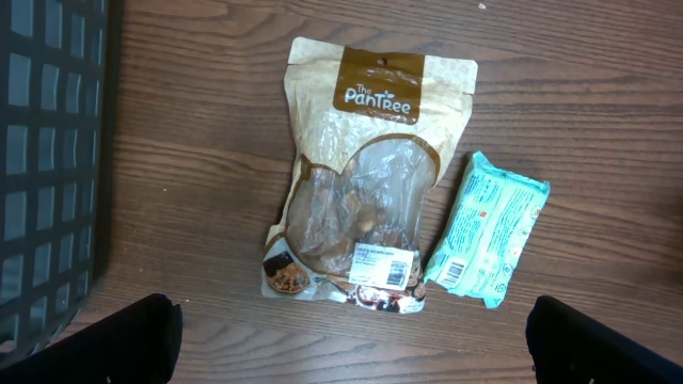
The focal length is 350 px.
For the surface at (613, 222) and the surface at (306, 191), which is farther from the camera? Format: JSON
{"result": "surface at (613, 222)"}
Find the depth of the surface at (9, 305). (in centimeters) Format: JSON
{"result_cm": 18.8}
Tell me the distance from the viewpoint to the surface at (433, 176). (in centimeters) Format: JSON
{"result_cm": 29.2}
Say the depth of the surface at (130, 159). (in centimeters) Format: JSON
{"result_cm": 30.6}
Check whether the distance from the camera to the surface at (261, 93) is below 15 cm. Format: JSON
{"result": false}
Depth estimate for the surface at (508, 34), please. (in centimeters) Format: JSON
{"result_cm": 30.7}
